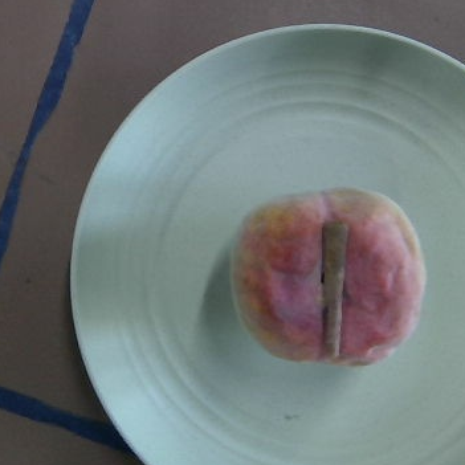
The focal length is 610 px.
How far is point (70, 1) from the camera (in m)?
0.32
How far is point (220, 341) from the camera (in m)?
0.29
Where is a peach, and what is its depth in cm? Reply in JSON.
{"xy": [326, 265], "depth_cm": 23.0}
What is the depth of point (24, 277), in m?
0.30
